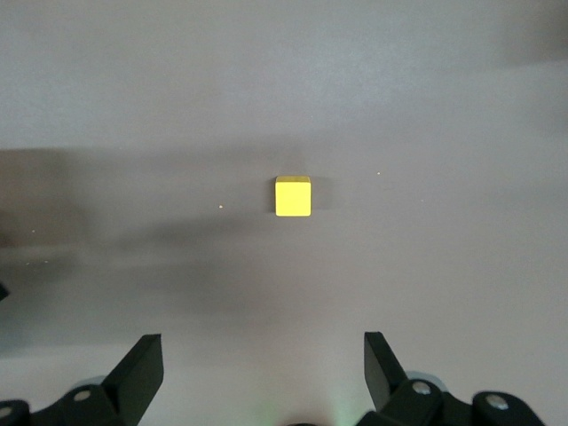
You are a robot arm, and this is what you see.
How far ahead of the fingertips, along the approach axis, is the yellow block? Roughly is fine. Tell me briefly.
Approximately 0.33 m.
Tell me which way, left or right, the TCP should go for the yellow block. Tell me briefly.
Right, as far as I can tell.
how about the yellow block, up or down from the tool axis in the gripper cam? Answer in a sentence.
Move up in the image.
